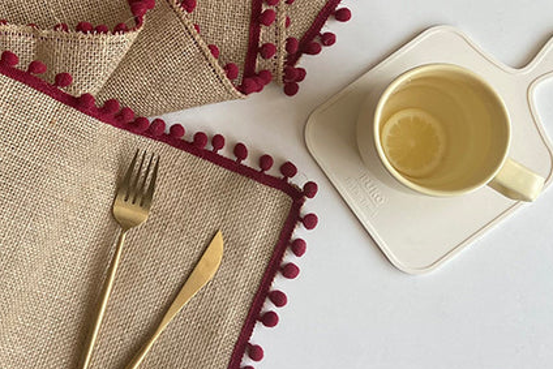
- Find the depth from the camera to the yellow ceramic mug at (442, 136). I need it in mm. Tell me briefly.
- 906mm.
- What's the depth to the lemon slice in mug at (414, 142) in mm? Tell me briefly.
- It's about 909mm away.
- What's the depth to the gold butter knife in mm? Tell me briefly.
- The depth is 895mm.
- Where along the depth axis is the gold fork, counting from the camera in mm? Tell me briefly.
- Close to 904mm.
